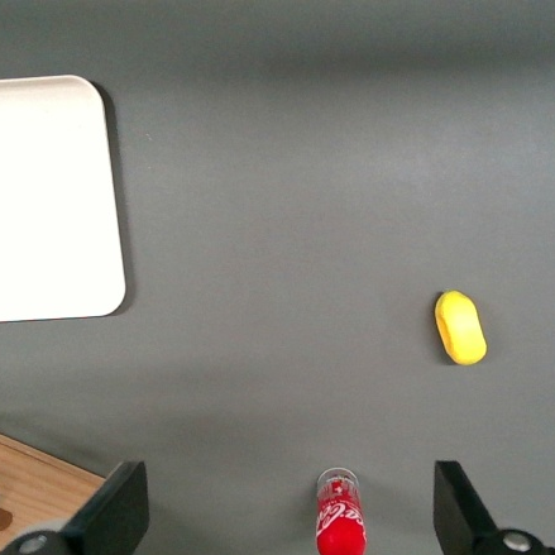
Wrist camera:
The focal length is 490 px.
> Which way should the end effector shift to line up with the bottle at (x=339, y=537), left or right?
right
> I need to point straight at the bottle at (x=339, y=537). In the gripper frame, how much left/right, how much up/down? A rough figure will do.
right 3 cm; down 22 cm
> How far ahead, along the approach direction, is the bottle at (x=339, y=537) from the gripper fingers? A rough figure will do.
30 cm
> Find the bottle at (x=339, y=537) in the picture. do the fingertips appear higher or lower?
higher
